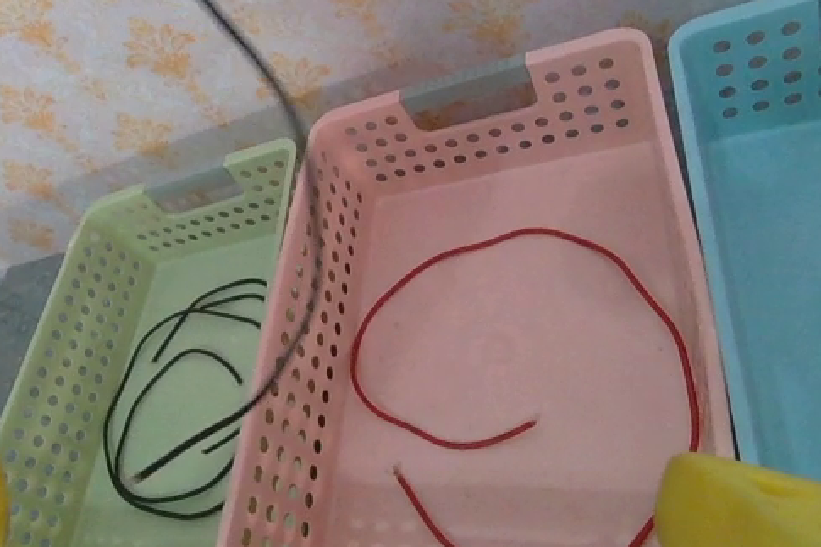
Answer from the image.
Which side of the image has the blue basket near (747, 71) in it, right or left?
Right.
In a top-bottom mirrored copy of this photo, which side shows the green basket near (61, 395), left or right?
Left.
